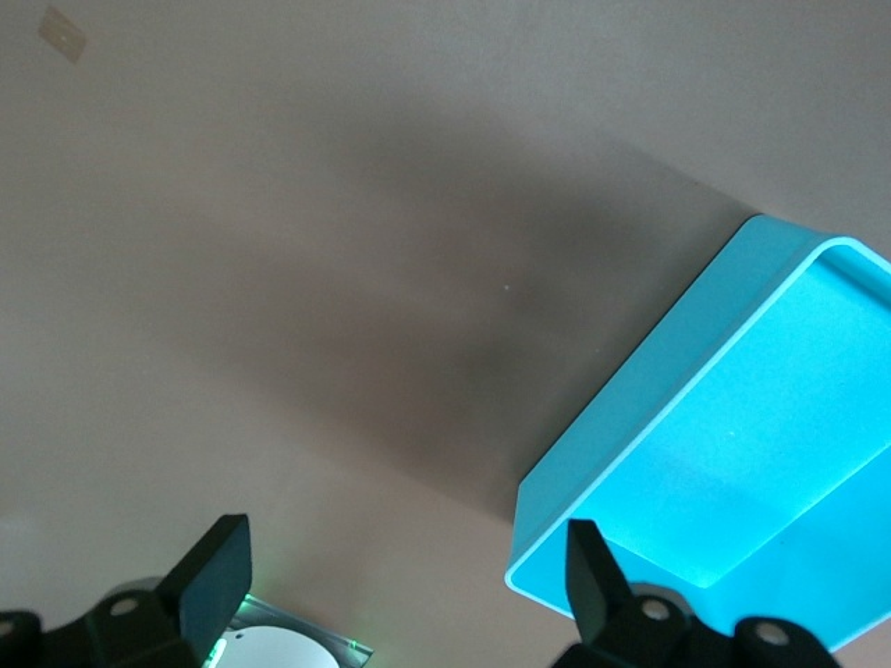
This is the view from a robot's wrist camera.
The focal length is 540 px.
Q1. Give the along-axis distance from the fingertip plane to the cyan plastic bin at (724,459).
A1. 28 cm.

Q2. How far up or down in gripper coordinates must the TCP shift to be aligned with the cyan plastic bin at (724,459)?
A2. Down by 8 cm.

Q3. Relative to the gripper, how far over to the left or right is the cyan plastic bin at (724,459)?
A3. Right by 25 cm.

